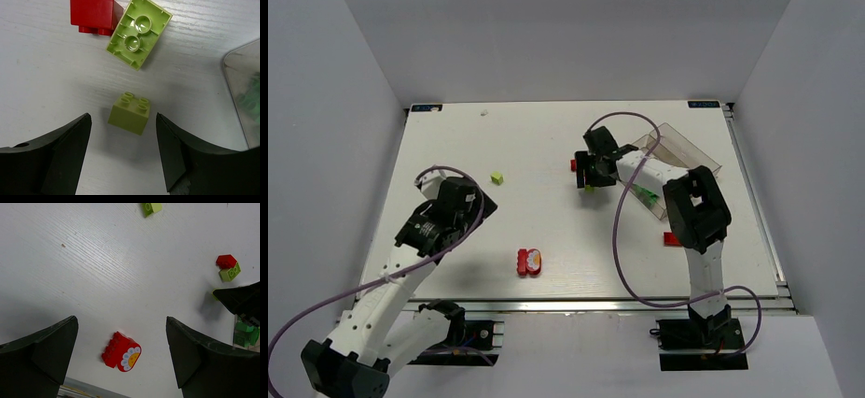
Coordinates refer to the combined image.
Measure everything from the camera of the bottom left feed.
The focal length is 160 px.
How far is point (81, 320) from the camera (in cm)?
30.0
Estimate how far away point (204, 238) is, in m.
0.383
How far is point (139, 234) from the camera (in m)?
0.318
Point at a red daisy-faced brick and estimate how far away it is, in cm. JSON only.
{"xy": [121, 355], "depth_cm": 30.9}
